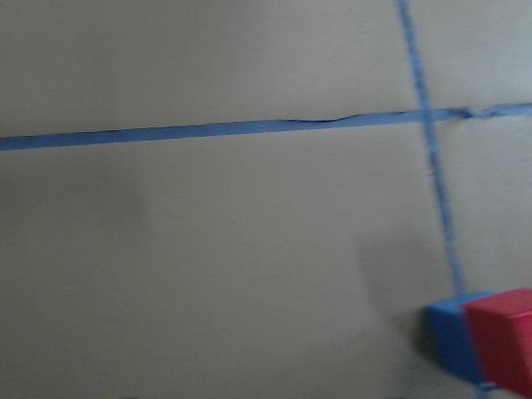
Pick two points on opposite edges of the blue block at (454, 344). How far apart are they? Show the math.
Actual size ≈ 5.9 cm
Endpoints: (452, 373), (460, 295)
Size in the image = √((460 - 452)² + (373 - 295)²) = 78 px
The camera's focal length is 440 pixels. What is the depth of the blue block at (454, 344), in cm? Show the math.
Depth = focal length · actual size / size in the image = 440 · 5.9 / 78 = 33.3 cm
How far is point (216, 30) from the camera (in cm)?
33.7
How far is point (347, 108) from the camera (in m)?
0.340
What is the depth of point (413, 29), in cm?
35.4
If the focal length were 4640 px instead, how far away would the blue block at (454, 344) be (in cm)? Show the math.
Depth = focal length · actual size / size in the image = 4640 · 5.9 / 78 = 351.0 cm
